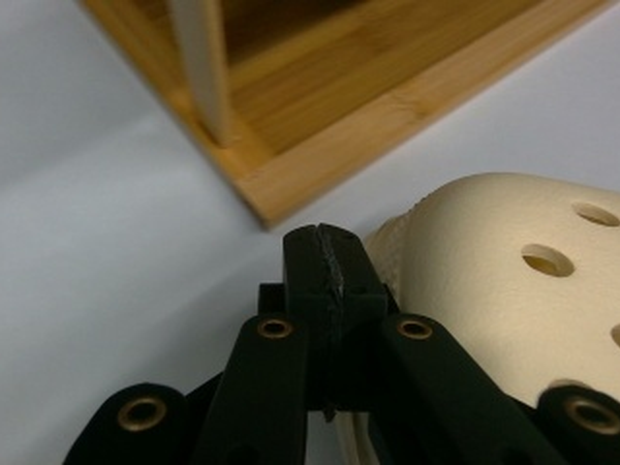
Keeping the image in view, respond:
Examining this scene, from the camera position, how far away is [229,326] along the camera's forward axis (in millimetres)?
137

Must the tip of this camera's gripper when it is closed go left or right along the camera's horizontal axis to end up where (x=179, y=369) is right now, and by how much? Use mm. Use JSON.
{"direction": "left", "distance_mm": 44}

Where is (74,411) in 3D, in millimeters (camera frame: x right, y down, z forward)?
(-71, 54, 121)

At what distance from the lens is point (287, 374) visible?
0.061 m

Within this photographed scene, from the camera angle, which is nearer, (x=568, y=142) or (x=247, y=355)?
(x=247, y=355)

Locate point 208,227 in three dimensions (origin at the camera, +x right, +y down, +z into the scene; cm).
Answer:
(-3.8, -0.2, 15.2)

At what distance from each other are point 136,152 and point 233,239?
0.185ft

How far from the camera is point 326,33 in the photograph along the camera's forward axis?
0.652ft

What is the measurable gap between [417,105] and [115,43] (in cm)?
14.0

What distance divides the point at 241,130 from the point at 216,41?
4.8 cm

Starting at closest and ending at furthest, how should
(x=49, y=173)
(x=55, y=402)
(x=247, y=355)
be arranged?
(x=247, y=355), (x=55, y=402), (x=49, y=173)

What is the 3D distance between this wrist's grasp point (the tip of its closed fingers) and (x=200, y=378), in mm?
56

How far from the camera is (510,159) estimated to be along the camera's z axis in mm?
179

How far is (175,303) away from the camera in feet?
0.455

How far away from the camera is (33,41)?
18.7 centimetres

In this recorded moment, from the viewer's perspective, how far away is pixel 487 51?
19.8 centimetres

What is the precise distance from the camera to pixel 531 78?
0.202 m

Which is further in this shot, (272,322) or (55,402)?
(55,402)

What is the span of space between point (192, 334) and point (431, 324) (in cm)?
8.6

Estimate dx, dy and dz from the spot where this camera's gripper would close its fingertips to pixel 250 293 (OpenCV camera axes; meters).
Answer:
(-0.023, 0.014, 0.030)

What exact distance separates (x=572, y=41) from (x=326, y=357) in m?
0.222

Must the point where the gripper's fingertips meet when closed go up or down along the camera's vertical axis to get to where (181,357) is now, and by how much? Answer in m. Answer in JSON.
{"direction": "down", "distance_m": 0.034}

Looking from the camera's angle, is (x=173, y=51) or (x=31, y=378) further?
(x=173, y=51)

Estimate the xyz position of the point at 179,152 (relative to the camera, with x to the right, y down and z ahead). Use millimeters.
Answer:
(-53, -32, 166)

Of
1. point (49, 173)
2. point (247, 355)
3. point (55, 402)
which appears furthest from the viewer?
point (49, 173)

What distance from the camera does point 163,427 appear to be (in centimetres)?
5.3

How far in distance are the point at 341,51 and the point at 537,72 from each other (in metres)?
0.093
